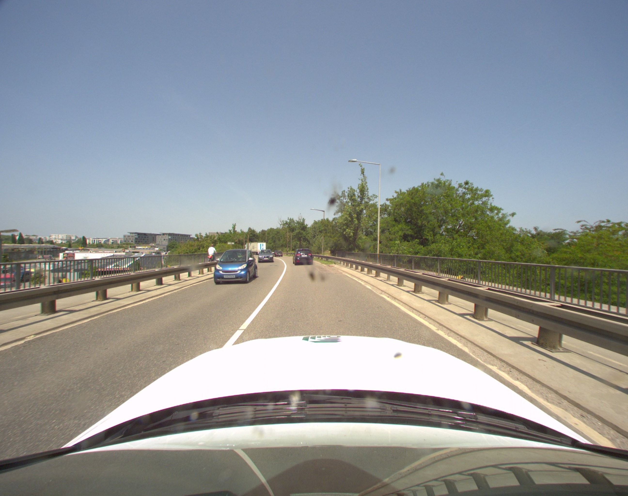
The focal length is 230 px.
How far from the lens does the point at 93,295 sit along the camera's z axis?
23.7 ft

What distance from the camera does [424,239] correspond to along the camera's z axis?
2338 cm

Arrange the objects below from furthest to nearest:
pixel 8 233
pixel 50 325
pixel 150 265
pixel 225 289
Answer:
pixel 8 233 → pixel 150 265 → pixel 225 289 → pixel 50 325

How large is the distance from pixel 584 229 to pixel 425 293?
1345 inches

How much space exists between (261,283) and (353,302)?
17.5 feet

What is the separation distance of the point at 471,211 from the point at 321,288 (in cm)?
1728

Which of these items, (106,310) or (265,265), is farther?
(265,265)

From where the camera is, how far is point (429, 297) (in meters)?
6.47

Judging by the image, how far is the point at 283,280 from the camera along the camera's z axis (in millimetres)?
11284

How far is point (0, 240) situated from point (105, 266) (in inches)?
464

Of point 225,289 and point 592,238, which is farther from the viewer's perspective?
point 592,238

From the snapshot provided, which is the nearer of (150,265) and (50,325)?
(50,325)

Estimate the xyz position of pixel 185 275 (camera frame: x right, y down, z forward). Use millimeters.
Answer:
(-7125, 1534, 12588)

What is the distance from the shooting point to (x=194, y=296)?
301 inches

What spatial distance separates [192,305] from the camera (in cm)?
639

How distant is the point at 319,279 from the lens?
11405 millimetres

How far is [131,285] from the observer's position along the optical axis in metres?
7.82

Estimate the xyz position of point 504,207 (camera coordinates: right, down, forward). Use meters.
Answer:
(15.70, -3.21, 19.83)

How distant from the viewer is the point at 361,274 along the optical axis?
41.0 feet

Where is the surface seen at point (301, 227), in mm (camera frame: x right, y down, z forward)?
(-3455, -3727, 47118)

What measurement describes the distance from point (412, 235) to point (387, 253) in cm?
517

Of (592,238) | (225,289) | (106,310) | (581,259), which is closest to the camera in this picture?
(106,310)

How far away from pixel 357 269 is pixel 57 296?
12924 mm
